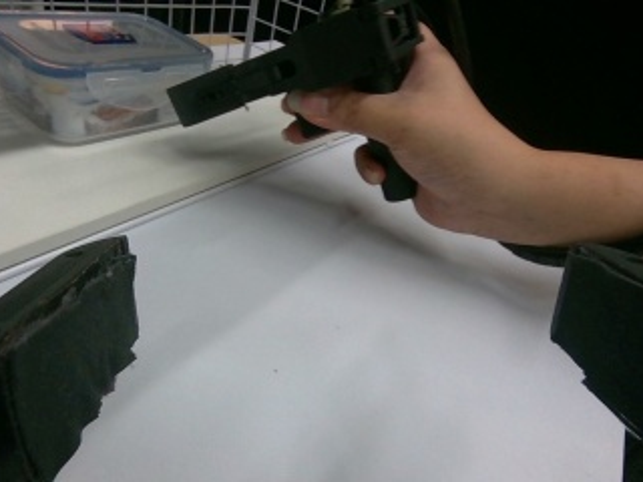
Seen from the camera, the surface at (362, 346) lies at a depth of 8.5in.
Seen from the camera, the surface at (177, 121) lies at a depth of 12.2in.
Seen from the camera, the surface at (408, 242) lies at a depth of 11.9in.
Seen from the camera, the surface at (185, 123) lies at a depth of 9.8in.
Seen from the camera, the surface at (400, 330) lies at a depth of 9.1in.
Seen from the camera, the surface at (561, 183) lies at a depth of 9.0in.
